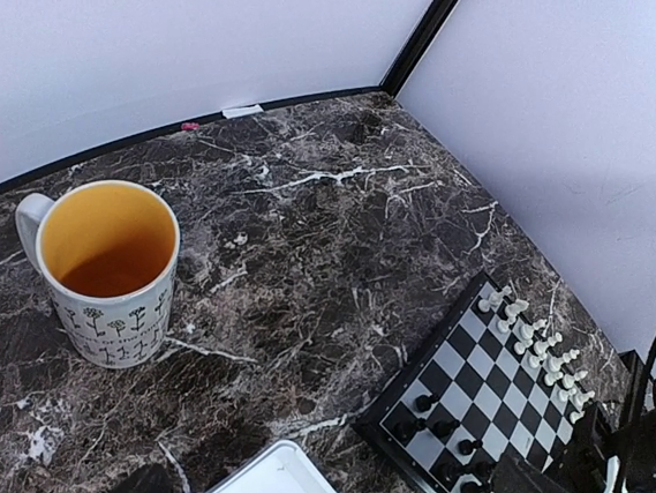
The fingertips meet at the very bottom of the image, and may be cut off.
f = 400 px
With respect to the fingers, the black pawn located at (467,447) is located on the right.
The lateral and vertical move bringing the gripper in line with the mug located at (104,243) is 16.1 centimetres left and 0.7 centimetres up.
Right now, the board located at (485,386) is 34.6 centimetres from the gripper tips.
To be level with the mug, the gripper must still advance 17.9 centimetres.
